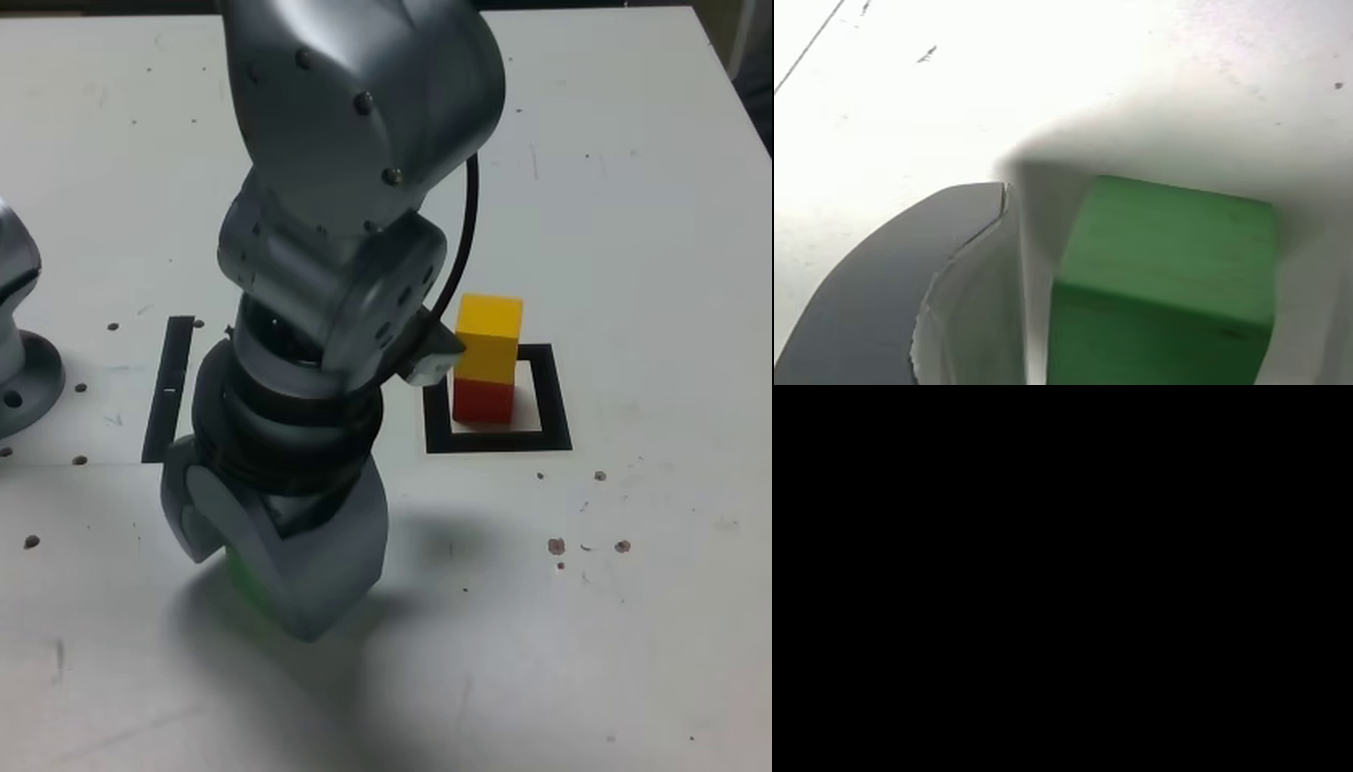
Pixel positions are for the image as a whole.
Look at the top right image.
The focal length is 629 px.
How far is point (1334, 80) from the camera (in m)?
0.117
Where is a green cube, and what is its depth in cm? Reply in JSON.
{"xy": [1164, 311], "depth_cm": 11.0}
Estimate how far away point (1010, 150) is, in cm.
14.8
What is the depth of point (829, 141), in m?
0.163
